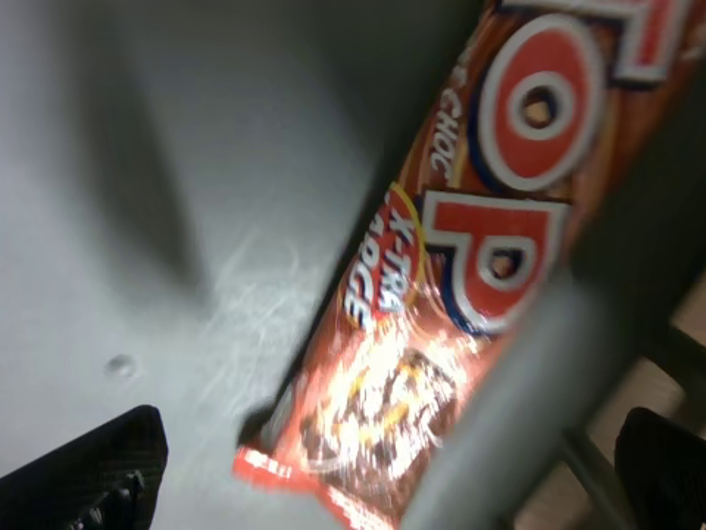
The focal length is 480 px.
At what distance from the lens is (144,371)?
5.34 inches

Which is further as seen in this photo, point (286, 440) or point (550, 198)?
point (286, 440)

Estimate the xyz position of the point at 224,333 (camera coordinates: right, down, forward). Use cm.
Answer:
(-3.5, 1.9, 13.2)

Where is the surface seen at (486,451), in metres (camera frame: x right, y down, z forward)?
(0.040, 0.056, 0.142)

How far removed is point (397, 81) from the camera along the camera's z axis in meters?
0.111

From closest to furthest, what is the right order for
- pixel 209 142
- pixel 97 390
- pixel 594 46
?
pixel 594 46 < pixel 209 142 < pixel 97 390

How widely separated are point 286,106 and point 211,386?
7.9cm

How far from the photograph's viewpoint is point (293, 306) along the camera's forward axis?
0.426 ft

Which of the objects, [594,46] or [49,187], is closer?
[594,46]

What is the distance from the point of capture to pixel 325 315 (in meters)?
0.125

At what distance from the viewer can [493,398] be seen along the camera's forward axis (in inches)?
5.30

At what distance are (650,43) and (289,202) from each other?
0.284ft

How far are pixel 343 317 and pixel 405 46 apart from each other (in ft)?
0.214

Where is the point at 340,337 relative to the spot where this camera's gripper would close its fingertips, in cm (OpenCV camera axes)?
(-0.9, -1.6, 2.4)

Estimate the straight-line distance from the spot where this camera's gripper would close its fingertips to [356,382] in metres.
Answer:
0.024

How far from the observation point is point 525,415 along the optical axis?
0.137 m

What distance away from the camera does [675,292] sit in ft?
0.378

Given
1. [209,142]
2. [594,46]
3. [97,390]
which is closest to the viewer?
[594,46]

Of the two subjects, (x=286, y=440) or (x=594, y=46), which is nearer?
(x=594, y=46)

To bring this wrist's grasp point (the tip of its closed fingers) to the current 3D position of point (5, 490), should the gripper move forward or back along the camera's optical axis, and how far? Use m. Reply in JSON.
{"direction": "back", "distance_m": 0.029}

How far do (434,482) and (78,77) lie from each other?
0.144 m

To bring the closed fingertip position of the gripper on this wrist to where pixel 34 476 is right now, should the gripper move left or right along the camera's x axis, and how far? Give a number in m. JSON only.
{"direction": "left", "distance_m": 0.051}

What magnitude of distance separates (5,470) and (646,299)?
18.9 centimetres

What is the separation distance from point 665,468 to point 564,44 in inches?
3.17

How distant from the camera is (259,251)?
0.125m

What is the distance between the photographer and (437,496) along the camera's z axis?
0.147 m

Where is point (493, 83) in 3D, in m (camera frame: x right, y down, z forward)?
(0.029, -0.037, 0.095)
